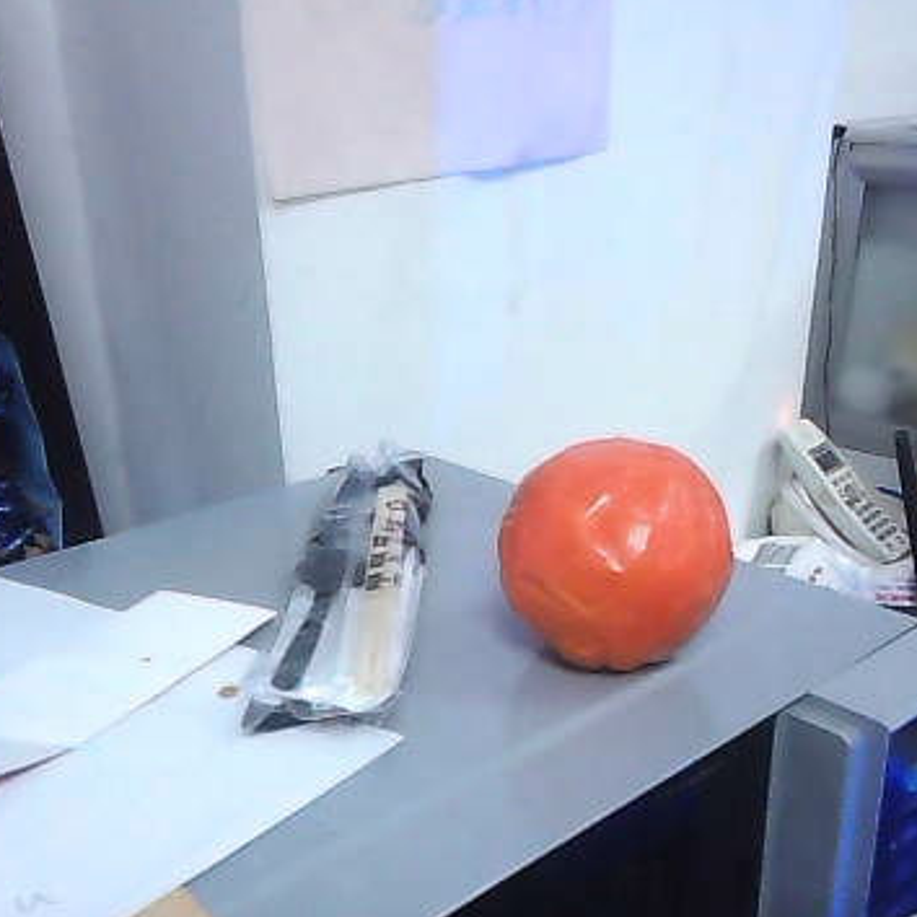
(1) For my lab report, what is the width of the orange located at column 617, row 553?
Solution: 2.9 inches.
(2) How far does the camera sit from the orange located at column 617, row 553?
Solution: 13.8 inches.
